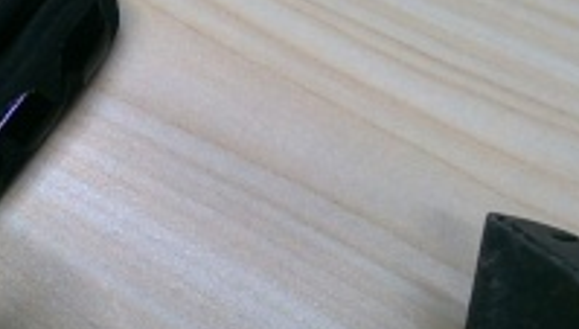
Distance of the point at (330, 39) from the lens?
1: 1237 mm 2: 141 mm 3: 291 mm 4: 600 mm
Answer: 2
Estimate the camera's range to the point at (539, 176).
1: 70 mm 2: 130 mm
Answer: 2
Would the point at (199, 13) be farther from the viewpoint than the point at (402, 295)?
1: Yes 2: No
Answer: 1
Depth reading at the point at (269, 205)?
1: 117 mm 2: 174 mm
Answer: 1
